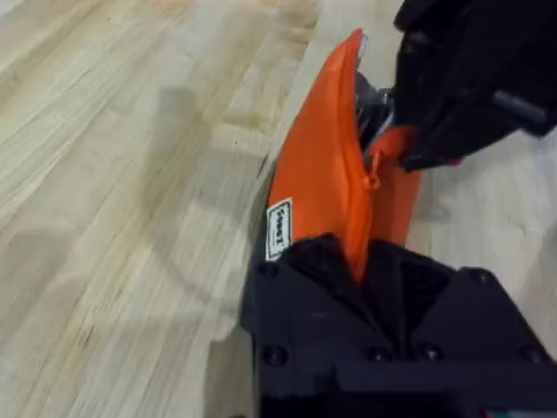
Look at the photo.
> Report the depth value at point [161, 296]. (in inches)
9.8
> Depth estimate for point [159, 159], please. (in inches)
12.3
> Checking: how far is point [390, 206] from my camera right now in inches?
8.3
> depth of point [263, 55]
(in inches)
16.6
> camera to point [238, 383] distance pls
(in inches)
9.0
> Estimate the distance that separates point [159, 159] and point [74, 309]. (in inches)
5.0
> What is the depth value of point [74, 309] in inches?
9.1
